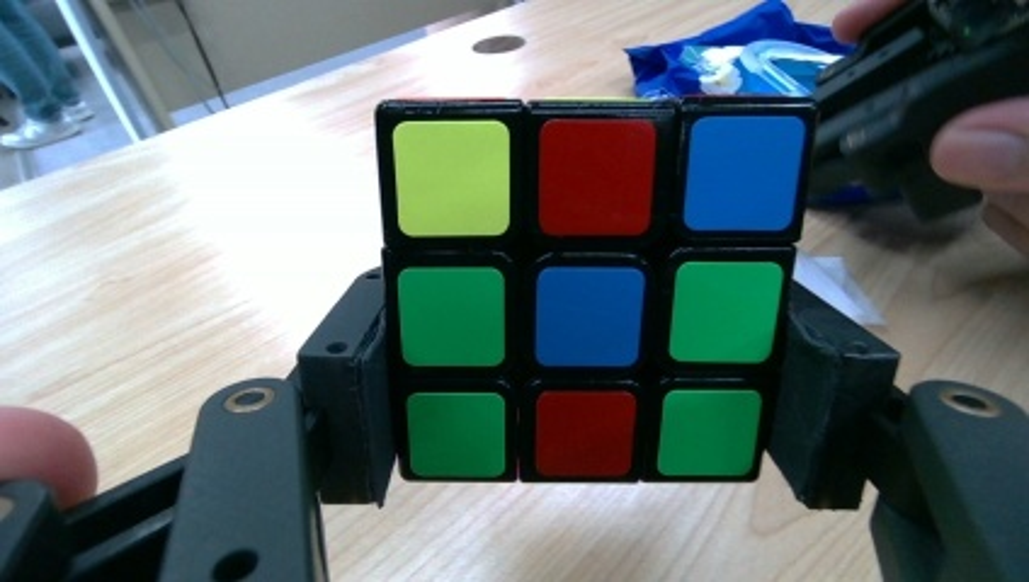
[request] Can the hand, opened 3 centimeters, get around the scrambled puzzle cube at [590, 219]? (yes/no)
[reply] no
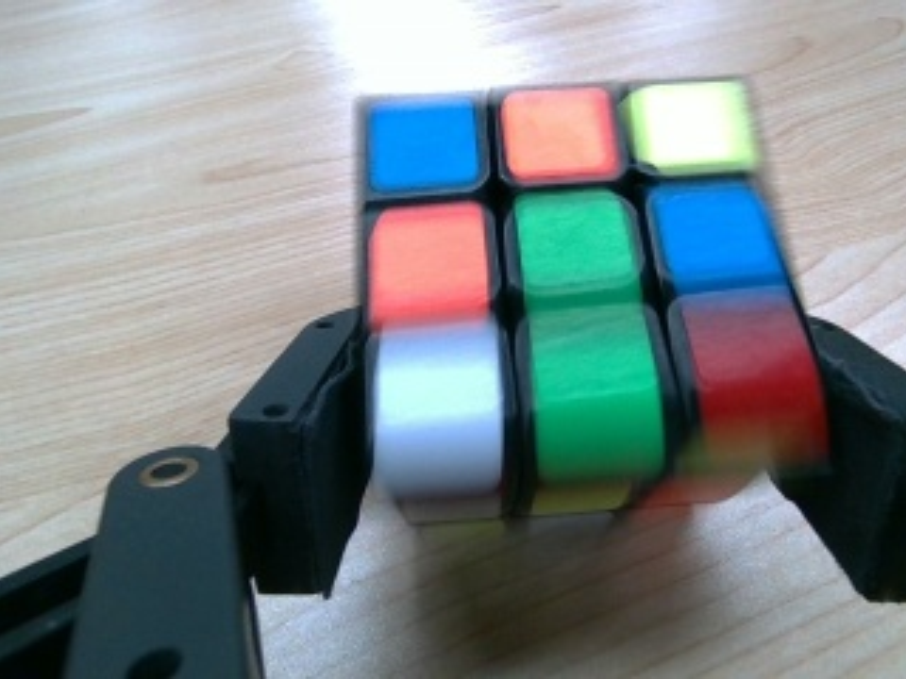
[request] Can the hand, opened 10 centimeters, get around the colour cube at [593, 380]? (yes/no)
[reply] yes
